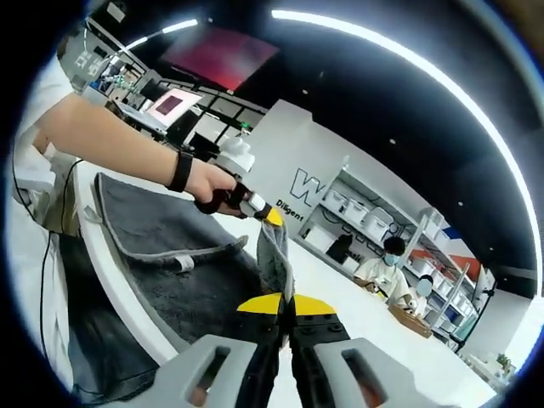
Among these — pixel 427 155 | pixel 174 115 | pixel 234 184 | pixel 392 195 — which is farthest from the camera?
pixel 392 195

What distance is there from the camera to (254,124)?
3678mm

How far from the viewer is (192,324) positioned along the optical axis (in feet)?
0.46

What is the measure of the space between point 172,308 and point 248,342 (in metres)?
0.14

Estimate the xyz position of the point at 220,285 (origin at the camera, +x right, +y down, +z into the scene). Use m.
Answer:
(-0.090, 0.109, 0.243)

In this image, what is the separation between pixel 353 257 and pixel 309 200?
3.904ft

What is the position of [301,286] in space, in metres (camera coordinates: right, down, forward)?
(0.057, 0.205, 0.471)

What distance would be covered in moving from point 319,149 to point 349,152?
55.5 cm

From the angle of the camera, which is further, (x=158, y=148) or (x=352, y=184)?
(x=352, y=184)

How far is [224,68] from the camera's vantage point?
58.8cm

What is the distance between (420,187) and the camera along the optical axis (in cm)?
253.0

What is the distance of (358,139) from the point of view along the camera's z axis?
2787mm

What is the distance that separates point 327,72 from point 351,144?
4.553 feet

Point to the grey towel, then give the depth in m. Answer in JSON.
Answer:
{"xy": [191, 273], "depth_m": 0.219}

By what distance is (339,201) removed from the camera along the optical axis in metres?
2.40

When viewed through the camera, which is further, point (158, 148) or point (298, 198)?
point (298, 198)

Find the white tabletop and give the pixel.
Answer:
(374, 323)

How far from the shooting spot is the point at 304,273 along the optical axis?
0.62 m

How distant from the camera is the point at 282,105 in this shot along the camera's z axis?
2981 mm
